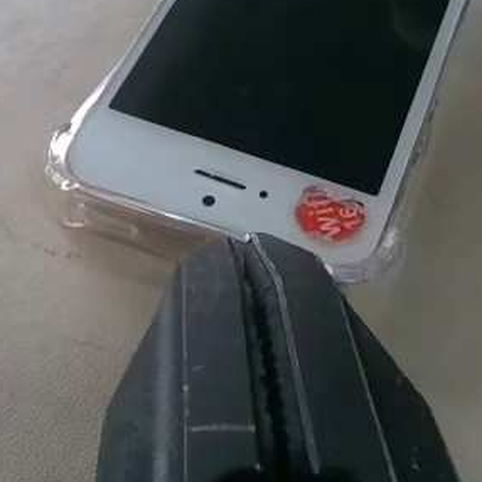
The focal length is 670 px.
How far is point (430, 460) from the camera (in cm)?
5.9
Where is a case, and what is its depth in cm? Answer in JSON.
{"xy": [81, 198], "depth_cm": 11.7}
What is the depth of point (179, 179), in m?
0.115
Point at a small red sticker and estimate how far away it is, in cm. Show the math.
Location: (329, 216)
Edges: (298, 206), (363, 230)
Apparent size = sqrt((363 - 298)^2 + (230 - 206)^2) = 69 px
Real size: about 1.1 cm
Depth = focal length * real size / apparent size = 670 * 1.1 / 69 = 10.7 cm
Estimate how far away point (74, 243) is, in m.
0.117
